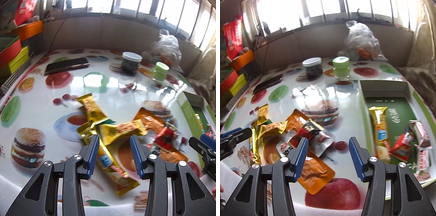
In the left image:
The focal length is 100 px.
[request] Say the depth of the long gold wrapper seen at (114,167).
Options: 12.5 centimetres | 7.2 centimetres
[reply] 12.5 centimetres
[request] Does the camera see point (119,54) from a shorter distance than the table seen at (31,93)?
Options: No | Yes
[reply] No
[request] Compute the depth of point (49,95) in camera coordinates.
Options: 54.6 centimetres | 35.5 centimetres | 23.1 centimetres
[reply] 23.1 centimetres
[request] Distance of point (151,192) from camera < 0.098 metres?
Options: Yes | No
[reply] Yes
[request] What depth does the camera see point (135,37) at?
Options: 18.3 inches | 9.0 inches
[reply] 18.3 inches
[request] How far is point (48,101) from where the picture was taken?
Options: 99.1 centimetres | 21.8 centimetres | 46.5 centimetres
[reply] 21.8 centimetres
